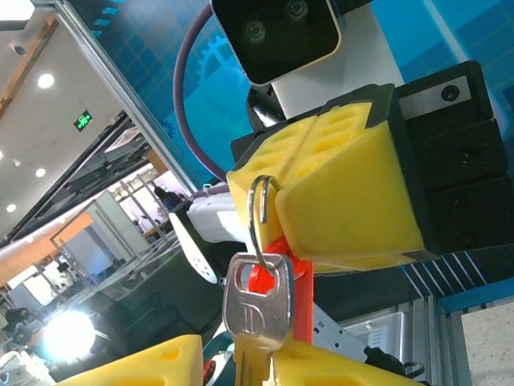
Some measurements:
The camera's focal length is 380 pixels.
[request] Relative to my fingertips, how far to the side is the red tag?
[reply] Right 0.7 cm
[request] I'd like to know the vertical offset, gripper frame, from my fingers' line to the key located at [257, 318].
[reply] Up 1.5 cm
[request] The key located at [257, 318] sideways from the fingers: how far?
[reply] Right 0.6 cm
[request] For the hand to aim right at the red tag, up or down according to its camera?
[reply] Up
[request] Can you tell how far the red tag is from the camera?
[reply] 8.4 cm
